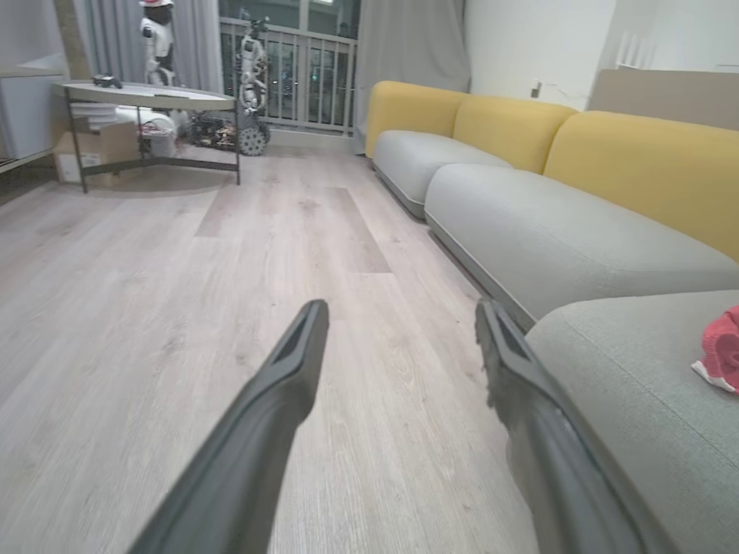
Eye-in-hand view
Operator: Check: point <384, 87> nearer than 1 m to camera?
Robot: no
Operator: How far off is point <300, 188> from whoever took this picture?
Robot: 2.27 m
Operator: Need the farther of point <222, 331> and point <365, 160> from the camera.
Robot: point <365, 160>
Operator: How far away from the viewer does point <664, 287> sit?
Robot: 0.81 m
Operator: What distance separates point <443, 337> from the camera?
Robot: 1.07 m
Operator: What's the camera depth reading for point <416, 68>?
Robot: 3.19 m
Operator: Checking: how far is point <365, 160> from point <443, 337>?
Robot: 2.45 m
